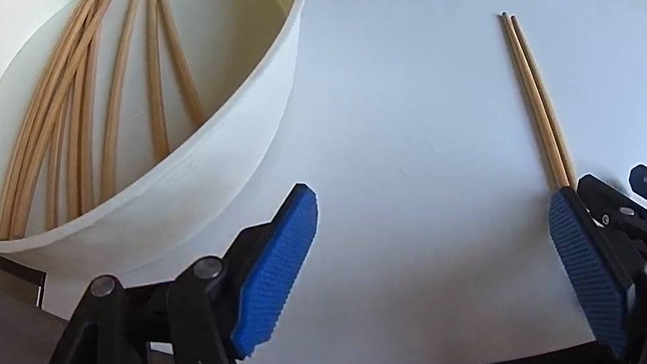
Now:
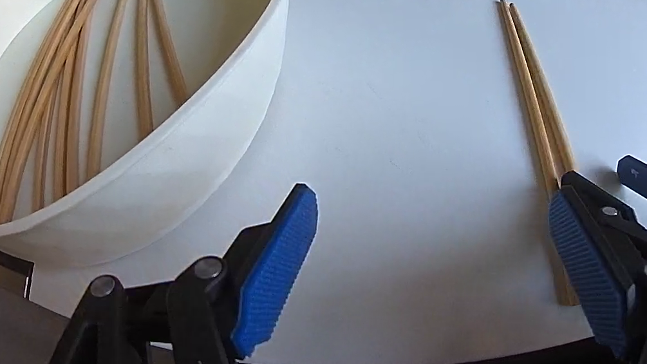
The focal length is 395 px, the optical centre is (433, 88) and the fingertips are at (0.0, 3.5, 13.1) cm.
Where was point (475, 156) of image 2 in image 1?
[481, 164]
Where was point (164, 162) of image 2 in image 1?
[185, 178]
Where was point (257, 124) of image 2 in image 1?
[271, 138]
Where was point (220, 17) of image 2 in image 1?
[231, 29]
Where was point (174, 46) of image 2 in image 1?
[185, 59]
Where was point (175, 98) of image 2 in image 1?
[189, 111]
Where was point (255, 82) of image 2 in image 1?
[271, 98]
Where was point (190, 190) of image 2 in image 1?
[207, 204]
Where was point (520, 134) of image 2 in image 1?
[528, 142]
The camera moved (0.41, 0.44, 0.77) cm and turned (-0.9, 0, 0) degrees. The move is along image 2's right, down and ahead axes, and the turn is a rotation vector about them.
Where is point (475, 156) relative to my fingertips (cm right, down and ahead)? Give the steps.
In image 1: (481, 164)
Lens distortion: small
Corrected for the turn = (481, 164) rotated by (0.9, 0, 0) degrees = (481, 158)
Shift in x = 481 - 475 = 6 px, too small to triangulate
Estimated depth ~ 21.7 cm
Right of the camera = (x - centre x) * depth / focal length = (475 - 433) * 21.7 / 395 = 2.3 cm
Down from the camera = (y - centre y) * depth / focal length = (156 - 88) * 21.7 / 395 = 3.7 cm
From the fingertips = (right, down, depth) - fingertips = (2.3, 3.7, 21.7) - (0.0, 3.5, 13.1) = (2.3, 0.2, 8.6) cm
Would closing now pinch that exact spot? no
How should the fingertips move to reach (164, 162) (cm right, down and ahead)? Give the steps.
In image 1: (185, 178)
Lens distortion: too large to triangulate
Estimated depth ~ 11.1 cm
Right of the camera ~ -9.2 cm
Down from the camera ~ 2.5 cm
From the fingertips = (right, down, depth) - fingertips = (-9.2, 2.5, 11.1) - (0.0, 3.5, 13.1) = (-9.2, -1.0, -2.0) cm
Would closing now pinch that exact spot? no
